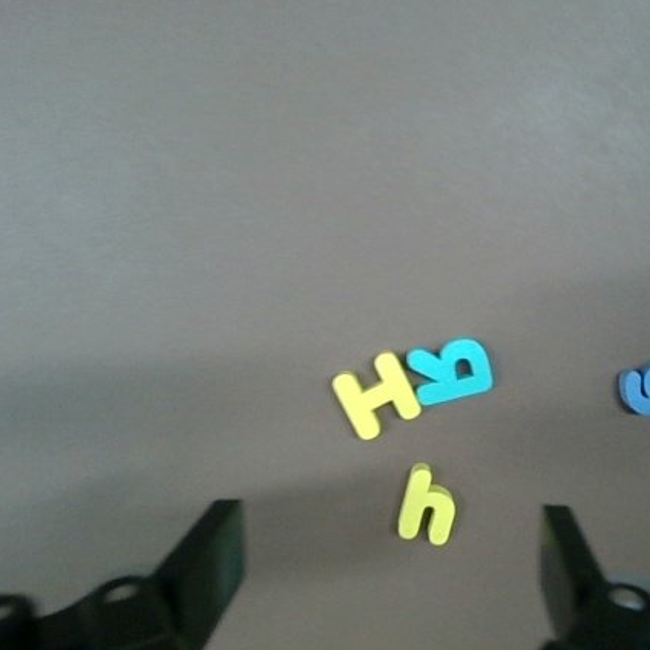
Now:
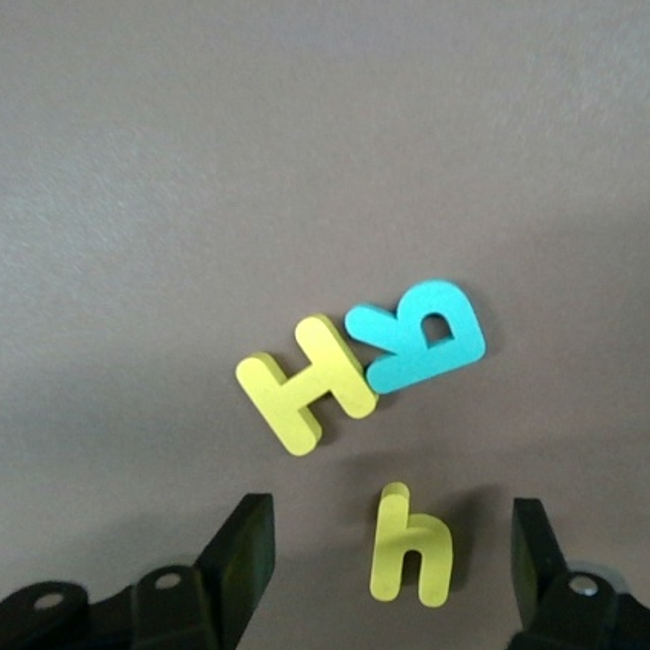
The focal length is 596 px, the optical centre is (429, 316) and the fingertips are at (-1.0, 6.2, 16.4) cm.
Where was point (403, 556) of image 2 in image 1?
[423, 510]
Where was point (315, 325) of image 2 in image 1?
[388, 358]
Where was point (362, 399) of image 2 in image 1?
[412, 407]
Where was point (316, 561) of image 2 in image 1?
[361, 509]
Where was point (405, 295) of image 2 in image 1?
[446, 345]
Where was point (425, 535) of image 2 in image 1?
[438, 498]
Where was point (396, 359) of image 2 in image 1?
[437, 384]
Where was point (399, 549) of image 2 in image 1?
[420, 505]
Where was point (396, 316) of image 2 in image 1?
[440, 358]
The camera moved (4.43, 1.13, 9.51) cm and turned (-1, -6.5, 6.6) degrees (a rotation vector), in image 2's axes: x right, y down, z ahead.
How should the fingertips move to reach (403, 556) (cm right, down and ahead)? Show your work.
Match in image 1: (423, 510)
Lens distortion: small
With the camera's turn undone = (423, 510) rotated by (1, 6.5, -6.6) degrees = (512, 495)
Disparity in x = 512 - 403 = 109 px
Pixels from centre = 512 - 429 = 83 px
Depth = (focal length * move right - pixels from centre * move ahead) / disparity = (596 * 4.43 - 83 * 9.51) / 109 = (2640.28 - 789.33) / 109 = 1850.95 / 109 = 17.0 cm
Right of the camera = (x - centre x) * depth / focal length = (403 - 429) * 17.0 / 596 = -0.7 cm
Down from the camera = (y - centre y) * depth / focal length = (556 - 316) * 17.0 / 596 = 6.8 cm
From the fingertips = (right, down, depth) - fingertips = (-0.7, 6.8, 17.0) - (-1.0, 6.2, 16.4) = (0.3, 0.6, 0.6) cm
Is that point where the fingertips would close? maybe
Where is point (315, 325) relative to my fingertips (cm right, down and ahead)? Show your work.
Match in image 1: (388, 358)
Lens distortion: small
With the camera's turn undone = (388, 358) rotated by (1, 6.5, -6.6) degrees = (460, 348)
Disparity in x = 460 - 315 = 145 px
Pixels from centre = 460 - 429 = 31 px
Depth = (focal length * move right - pixels from centre * move ahead) / disparity = (596 * 4.43 - 31 * 9.51) / 145 = (2640.28 - 294.81) / 145 = 2345.47 / 145 = 16.2 cm
Right of the camera = (x - centre x) * depth / focal length = (315 - 429) * 16.2 / 596 = -3.1 cm
Down from the camera = (y - centre y) * depth / focal length = (325 - 316) * 16.2 / 596 = 0.2 cm
From the fingertips = (right, down, depth) - fingertips = (-3.1, 0.2, 16.2) - (-1.0, 6.2, 16.4) = (-2.1, -6.0, -0.2) cm
Is that point where the fingertips would close? no
